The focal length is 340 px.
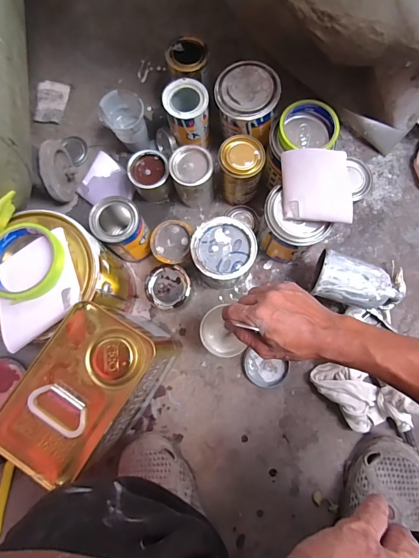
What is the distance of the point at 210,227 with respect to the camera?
54.0 centimetres

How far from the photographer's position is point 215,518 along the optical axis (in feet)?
1.88

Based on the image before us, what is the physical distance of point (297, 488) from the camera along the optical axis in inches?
22.42

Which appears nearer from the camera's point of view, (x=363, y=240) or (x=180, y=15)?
(x=363, y=240)

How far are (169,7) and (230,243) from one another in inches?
23.98

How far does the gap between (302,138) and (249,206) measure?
162 mm

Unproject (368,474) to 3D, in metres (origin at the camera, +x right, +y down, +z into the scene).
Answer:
(0.249, 0.303, 0.538)

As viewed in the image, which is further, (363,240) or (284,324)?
(363,240)

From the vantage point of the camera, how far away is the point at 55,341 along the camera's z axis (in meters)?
0.38

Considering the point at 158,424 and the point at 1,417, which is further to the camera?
the point at 158,424

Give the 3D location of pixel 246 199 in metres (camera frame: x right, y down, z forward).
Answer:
(0.071, -0.151, 0.634)

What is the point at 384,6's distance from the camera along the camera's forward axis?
1.083 feet

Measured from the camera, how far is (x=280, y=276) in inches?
24.82

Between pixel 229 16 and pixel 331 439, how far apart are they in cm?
88.5

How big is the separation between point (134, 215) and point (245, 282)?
23.3cm

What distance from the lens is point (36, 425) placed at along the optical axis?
14.29 inches

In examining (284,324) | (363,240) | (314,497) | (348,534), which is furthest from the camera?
(363,240)

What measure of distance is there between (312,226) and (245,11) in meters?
0.57

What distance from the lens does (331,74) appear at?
27.10 inches

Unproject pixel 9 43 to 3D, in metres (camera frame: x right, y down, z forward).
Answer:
(-0.240, -0.284, 0.408)

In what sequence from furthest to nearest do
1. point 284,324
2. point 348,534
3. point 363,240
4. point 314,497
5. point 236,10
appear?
point 236,10 → point 363,240 → point 314,497 → point 284,324 → point 348,534

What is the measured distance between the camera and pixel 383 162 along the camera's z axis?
667 mm

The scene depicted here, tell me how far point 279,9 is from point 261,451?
35.02 inches
